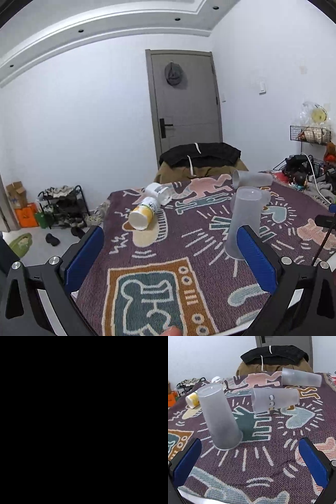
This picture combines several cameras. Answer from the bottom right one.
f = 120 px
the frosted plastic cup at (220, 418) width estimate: 65 mm.
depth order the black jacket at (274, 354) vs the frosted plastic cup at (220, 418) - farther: The black jacket.
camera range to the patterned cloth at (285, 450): 240 mm.
